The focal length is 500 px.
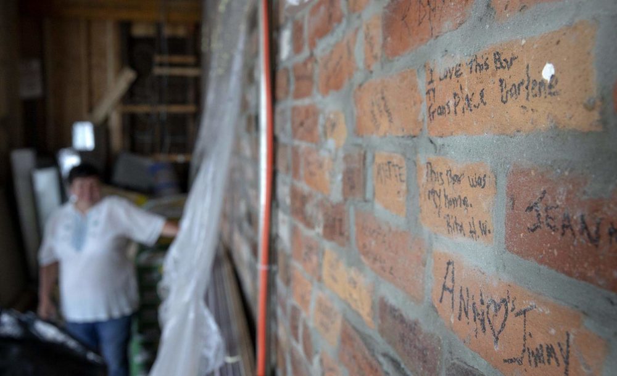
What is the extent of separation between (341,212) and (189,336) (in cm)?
85

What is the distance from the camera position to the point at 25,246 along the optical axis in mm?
4301

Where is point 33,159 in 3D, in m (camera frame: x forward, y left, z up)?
(4.39, 2.40, 0.25)

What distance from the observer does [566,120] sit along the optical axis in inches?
13.9

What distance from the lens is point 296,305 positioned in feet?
3.60

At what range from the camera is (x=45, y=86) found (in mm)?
5043

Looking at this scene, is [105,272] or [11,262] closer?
[105,272]

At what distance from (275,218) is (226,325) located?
2.28ft

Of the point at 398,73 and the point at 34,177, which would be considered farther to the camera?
the point at 34,177

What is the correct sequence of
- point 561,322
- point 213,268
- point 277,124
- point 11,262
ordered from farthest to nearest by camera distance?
1. point 11,262
2. point 213,268
3. point 277,124
4. point 561,322

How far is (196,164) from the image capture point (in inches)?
91.1

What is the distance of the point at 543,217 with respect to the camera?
1.22ft

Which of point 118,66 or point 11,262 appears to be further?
point 118,66

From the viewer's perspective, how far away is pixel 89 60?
204 inches

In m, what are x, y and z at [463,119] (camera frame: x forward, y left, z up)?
(0.47, -0.15, 0.06)

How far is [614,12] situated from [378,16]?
368 millimetres

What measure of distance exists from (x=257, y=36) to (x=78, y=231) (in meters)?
1.73

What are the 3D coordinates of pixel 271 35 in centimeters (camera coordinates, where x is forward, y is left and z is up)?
(126, 9, 38)

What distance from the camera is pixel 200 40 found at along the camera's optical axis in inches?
205

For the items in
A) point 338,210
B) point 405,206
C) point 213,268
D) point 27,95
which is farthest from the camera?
point 27,95

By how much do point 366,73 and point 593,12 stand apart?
1.28 feet

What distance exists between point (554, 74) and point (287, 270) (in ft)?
2.95

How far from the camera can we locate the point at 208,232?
163cm
